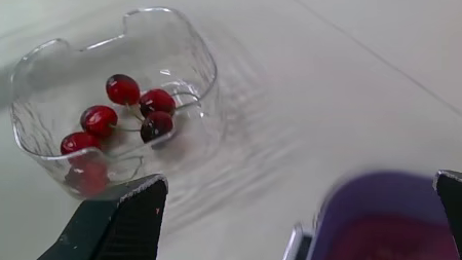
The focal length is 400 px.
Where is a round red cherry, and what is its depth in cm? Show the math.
Location: (121, 87)
Opposite edges: (106, 89), (139, 89)
Apparent size = 139 - 106 = 33 px
Physical size ≈ 2.9 cm
Depth = focal length * physical size / apparent size = 400 * 2.9 / 33 = 35.2 cm
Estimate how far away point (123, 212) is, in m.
0.073
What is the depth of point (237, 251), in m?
0.280
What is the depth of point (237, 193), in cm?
31.1
